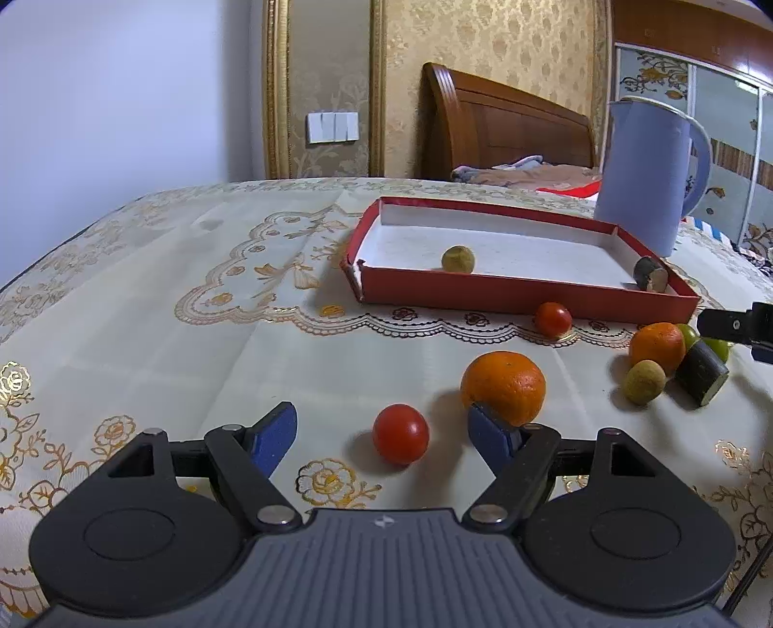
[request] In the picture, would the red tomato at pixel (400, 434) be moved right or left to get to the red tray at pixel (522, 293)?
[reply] right
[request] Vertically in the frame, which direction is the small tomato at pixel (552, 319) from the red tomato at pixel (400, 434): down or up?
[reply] up
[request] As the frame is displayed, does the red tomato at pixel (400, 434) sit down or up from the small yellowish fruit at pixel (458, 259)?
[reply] down
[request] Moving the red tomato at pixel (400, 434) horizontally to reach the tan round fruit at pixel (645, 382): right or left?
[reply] right
